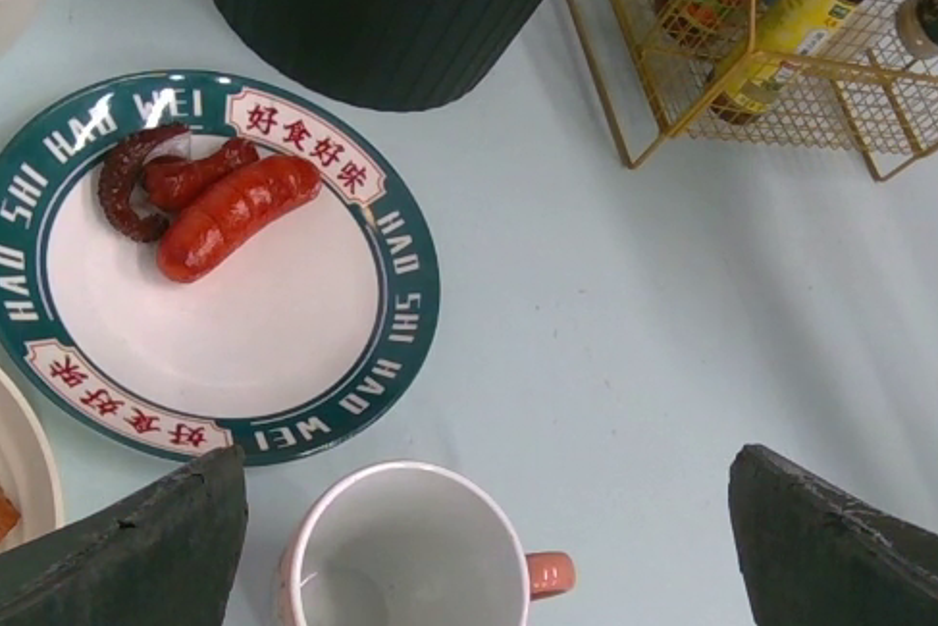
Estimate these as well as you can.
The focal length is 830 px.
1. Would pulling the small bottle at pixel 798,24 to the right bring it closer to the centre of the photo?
no
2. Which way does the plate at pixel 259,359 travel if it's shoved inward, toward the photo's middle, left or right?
right
